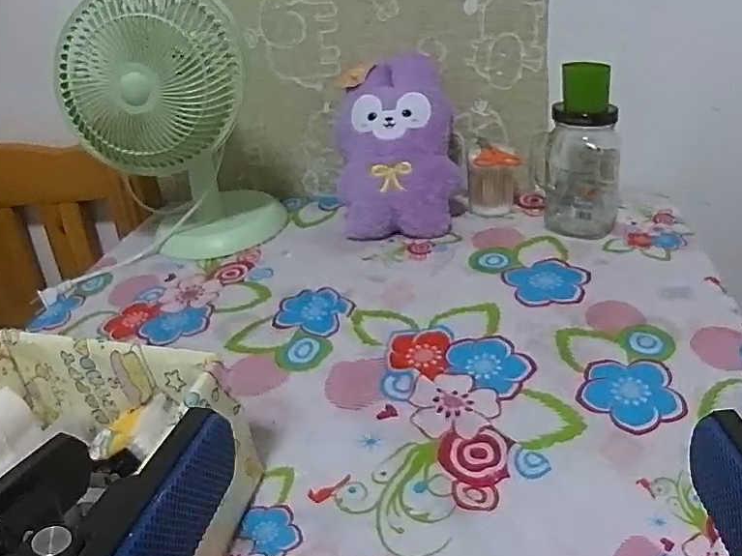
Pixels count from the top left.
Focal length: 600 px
[request] In normalised coordinates running from -1 at the right edge to +1 at the left edge, is the green fan's horizontal coordinate positive or negative?
[reply] positive
[request] If this photo were printed on thin paper and held up to a light, would the green fan look to the right or left of the purple plush toy when seen from the back?
[reply] right
[request] Going by the picture, should the pale yellow fabric box seen at [75, 384] be shifted right or left to make it more off-centre?
[reply] left
